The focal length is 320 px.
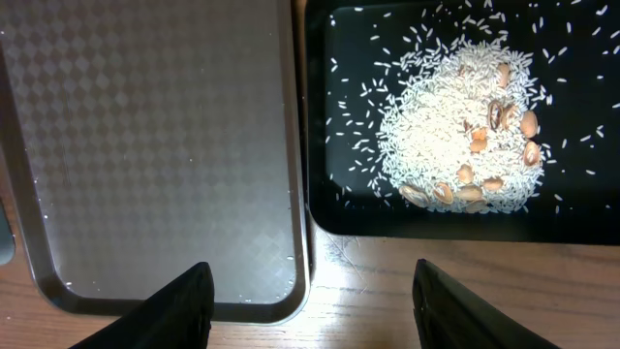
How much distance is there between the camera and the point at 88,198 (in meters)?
0.318

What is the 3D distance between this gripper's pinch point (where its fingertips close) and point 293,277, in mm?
217

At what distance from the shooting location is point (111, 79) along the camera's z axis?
289 millimetres

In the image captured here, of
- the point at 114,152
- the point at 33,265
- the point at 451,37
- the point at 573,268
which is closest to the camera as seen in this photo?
the point at 451,37

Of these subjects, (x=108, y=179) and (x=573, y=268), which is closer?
(x=573, y=268)

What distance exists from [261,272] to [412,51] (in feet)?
0.782

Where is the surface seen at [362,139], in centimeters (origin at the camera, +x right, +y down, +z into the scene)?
(4.7, -2.9, 26.6)

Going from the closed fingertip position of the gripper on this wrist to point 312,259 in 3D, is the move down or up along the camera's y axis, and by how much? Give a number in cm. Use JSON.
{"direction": "down", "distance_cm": 4.7}

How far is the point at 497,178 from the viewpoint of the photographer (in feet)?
0.829

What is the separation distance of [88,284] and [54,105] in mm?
192

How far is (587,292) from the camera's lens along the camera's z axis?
266 mm

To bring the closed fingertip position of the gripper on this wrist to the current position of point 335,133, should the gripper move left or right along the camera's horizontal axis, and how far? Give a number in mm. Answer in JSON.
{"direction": "right", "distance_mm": 24}

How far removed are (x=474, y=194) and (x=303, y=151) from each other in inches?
5.74

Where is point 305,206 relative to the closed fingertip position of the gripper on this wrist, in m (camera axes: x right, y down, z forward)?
(-0.001, -0.006, 0.185)

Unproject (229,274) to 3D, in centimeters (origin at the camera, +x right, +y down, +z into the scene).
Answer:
(-7.8, 10.1, 31.2)

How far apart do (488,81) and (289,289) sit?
24.9 centimetres

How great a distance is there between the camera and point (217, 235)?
1.000 ft

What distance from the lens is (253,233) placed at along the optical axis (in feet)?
0.979

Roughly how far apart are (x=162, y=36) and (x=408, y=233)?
10.54 inches

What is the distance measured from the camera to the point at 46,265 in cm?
33.7

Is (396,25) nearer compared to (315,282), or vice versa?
(396,25)

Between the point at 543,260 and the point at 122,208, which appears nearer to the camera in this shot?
the point at 543,260

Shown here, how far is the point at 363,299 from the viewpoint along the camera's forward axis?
0.982 feet

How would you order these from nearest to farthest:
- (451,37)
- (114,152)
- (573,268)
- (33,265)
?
(451,37) < (573,268) < (114,152) < (33,265)

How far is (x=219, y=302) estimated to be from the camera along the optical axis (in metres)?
0.321

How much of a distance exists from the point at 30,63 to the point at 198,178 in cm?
19.6

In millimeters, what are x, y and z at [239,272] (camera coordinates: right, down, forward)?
(-66, 98, 309)
